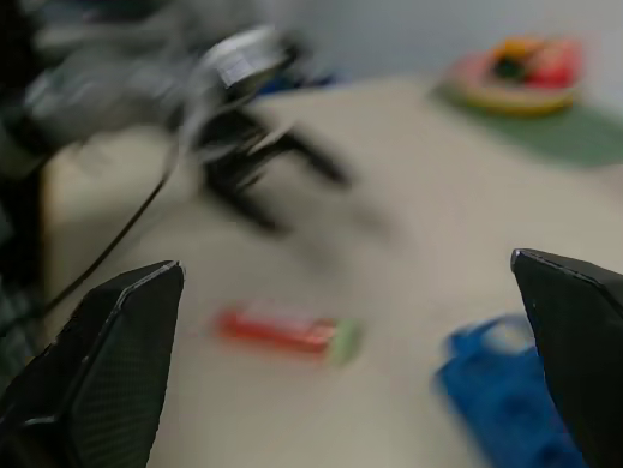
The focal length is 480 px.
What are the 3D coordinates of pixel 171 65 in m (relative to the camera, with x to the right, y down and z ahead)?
(-0.115, -0.138, 0.385)

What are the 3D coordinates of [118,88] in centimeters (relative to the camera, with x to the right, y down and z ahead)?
(-15.3, -11.6, 37.2)

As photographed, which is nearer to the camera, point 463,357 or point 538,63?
point 463,357

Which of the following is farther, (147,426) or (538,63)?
(538,63)

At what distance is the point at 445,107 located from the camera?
73.3 cm

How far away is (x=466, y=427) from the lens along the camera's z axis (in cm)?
31.3

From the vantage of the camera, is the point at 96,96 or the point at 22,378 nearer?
the point at 22,378

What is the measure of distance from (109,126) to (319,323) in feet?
0.770

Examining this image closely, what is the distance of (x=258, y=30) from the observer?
35.1cm

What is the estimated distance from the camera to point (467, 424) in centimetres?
31.3

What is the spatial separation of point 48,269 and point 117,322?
43.3 cm

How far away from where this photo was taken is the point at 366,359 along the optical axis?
35.8 centimetres

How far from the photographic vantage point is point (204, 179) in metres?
0.363

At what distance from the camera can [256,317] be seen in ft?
1.182

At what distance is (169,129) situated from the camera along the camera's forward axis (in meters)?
0.392

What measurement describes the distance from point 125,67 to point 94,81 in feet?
0.088

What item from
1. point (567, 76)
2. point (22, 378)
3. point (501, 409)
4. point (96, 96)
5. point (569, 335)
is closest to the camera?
point (22, 378)

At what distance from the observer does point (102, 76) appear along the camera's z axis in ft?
1.214

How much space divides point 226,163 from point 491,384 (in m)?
0.247

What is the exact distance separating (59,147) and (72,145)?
0.033 feet

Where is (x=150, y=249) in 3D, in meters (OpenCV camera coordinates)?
(-0.155, 0.014, 0.454)

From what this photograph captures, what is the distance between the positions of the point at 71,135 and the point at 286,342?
24.1 cm

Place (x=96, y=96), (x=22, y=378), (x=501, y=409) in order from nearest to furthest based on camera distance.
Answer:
(x=22, y=378) → (x=501, y=409) → (x=96, y=96)
